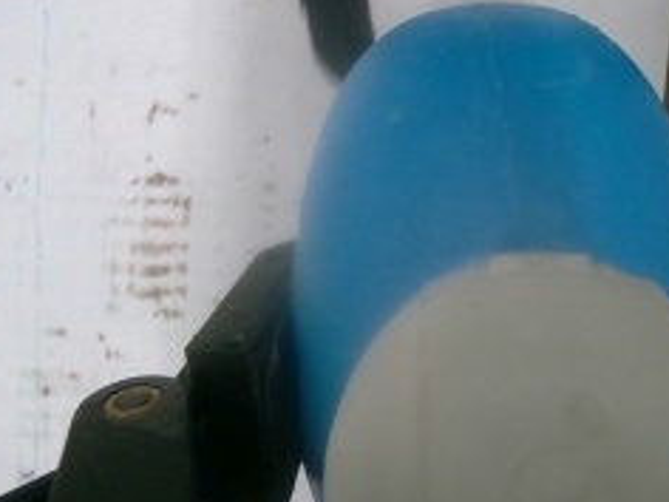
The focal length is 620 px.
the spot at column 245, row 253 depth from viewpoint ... 31.4 cm
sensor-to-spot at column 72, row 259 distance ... 33.2 cm
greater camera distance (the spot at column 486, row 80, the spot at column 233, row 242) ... the spot at column 233, row 242
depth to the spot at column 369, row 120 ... 7.8 cm
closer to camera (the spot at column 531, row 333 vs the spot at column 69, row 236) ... the spot at column 531, row 333
